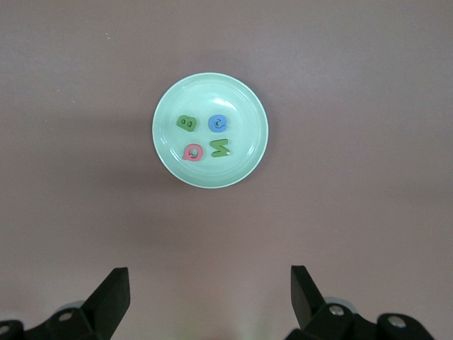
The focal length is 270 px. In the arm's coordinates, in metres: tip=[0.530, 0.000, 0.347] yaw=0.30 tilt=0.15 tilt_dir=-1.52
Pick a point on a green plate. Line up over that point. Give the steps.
Green plate: pixel (211, 130)
Where the gripper would land: (227, 154)
Offset right in the image ≈ -0.028 m
Offset up in the image ≈ 0.043 m
Image right, in the arm's axes = (cos(yaw), sin(yaw)) = (cos(0.30), sin(0.30)) = (0.955, 0.296)
Image up, in the arm's axes = (-sin(yaw), cos(yaw)) = (-0.296, 0.955)
Move = offset right * image right + offset up * image up = -0.028 * (0.955, 0.296) + 0.043 * (-0.296, 0.955) = (-0.039, 0.033) m
Target = tip + move = (0.530, 0.000) + (-0.039, 0.033) = (0.491, 0.033) m
Length of the move = sqrt((-0.039)^2 + 0.033^2) = 0.051 m
Lined up before moving (within 0.02 m)? 0.051 >= 0.02, so no
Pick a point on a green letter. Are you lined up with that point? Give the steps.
Green letter: pixel (222, 151)
Where the gripper would land: (227, 154)
Offset right in the image ≈ -0.008 m
Offset up in the image ≈ 0.005 m
Image right, in the arm's axes = (cos(yaw), sin(yaw)) = (cos(0.30), sin(0.30)) = (0.955, 0.296)
Image up, in the arm's axes = (-sin(yaw), cos(yaw)) = (-0.296, 0.955)
Move = offset right * image right + offset up * image up = -0.008 * (0.955, 0.296) + 0.005 * (-0.296, 0.955) = (-0.009, 0.002) m
Target = tip + move = (0.530, 0.000) + (-0.009, 0.002) = (0.521, 0.002) m
Length of the move = sqrt((-0.009)^2 + 0.002^2) = 0.009 m
Lined up (within 0.02 m)? 0.009 < 0.02, so yes
